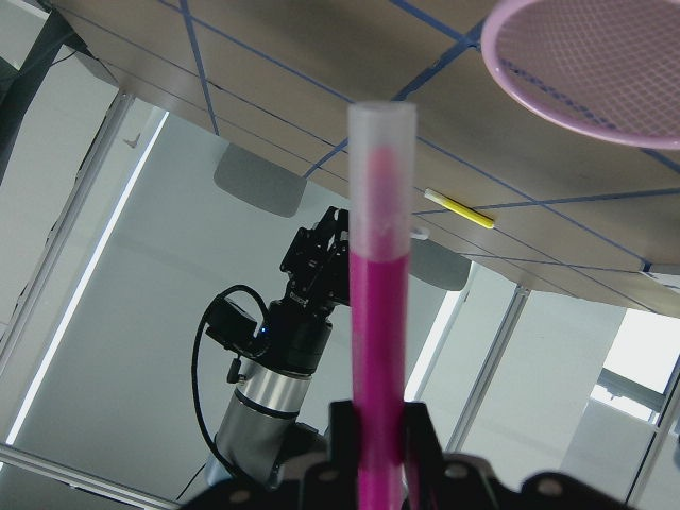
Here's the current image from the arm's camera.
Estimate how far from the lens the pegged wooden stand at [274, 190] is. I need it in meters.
This image doesn't seem to have a pegged wooden stand in it.
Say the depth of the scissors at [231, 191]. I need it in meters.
No scissors in view, so I can't say.
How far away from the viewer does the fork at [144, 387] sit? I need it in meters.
The camera can't see the fork from here.
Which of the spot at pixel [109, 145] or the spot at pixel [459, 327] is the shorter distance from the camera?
the spot at pixel [109, 145]
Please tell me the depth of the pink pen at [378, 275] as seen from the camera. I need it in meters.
0.129 m
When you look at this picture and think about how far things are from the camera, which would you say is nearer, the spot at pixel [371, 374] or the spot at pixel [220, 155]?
the spot at pixel [371, 374]
